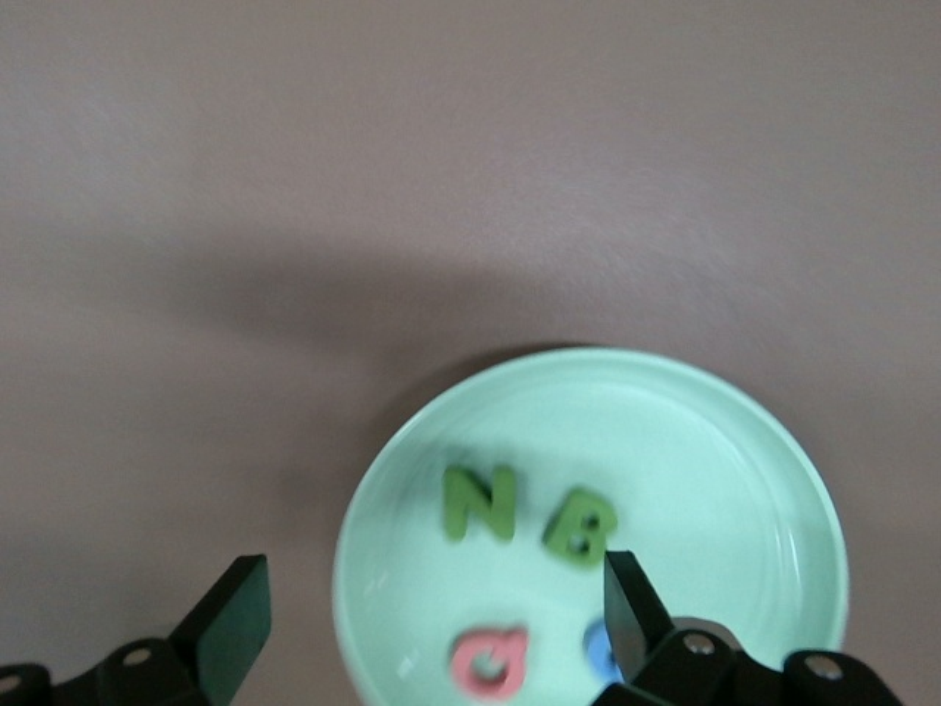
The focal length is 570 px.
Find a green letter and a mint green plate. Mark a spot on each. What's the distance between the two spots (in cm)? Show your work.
Green letter: at (468, 496), depth ≈ 23.2 cm
Mint green plate: at (727, 518), depth ≈ 23.3 cm
Difference in the image plane ≈ 10.7 cm
Depth difference = 23.3 − 23.2 = 0.1 cm
Total distance = √(difference in the image plane² + depth difference²) = √(10.7² + 0.1²) = 10.7 cm
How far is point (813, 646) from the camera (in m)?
0.22
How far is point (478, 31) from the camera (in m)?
0.21
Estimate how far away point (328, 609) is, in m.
0.25
